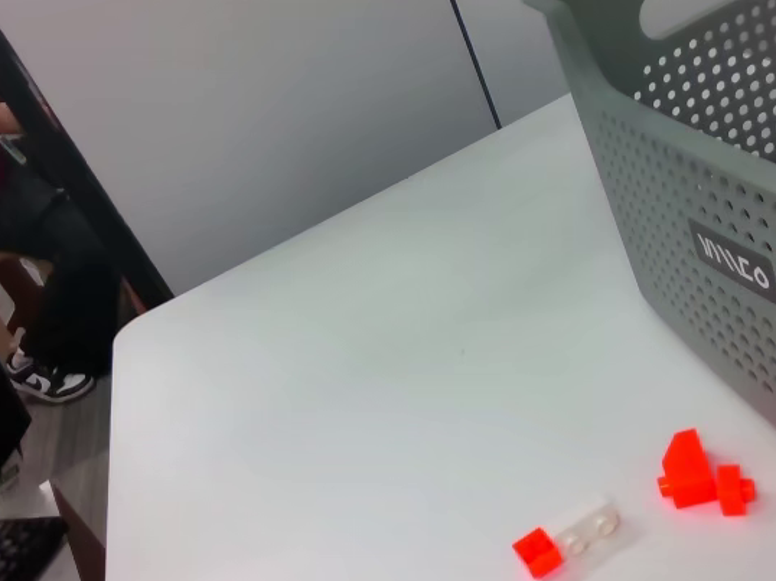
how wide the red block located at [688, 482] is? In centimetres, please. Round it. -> It's about 2 cm across.
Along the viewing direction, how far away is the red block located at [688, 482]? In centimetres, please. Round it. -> Around 38 cm.
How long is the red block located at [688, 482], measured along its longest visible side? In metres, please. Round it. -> 0.03 m.
